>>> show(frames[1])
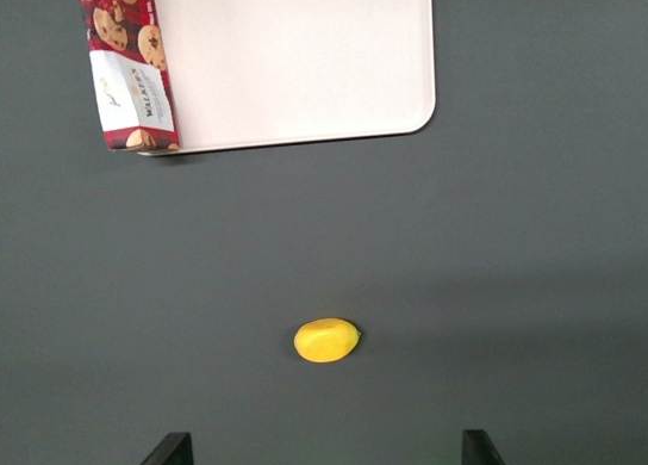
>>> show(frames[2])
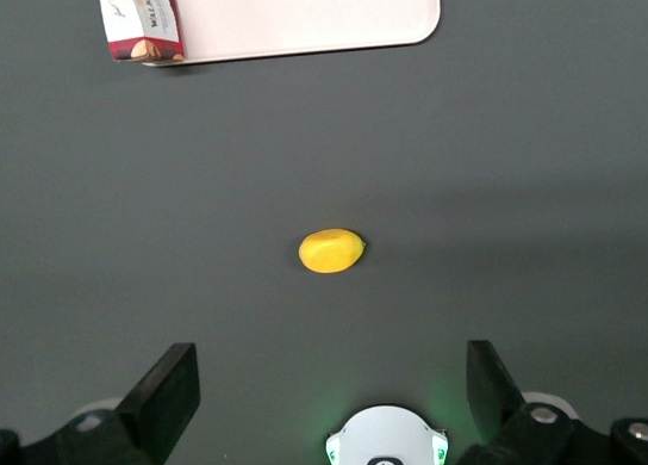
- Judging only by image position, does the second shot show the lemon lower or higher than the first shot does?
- higher
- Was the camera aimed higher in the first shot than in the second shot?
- yes
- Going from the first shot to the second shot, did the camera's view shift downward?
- yes
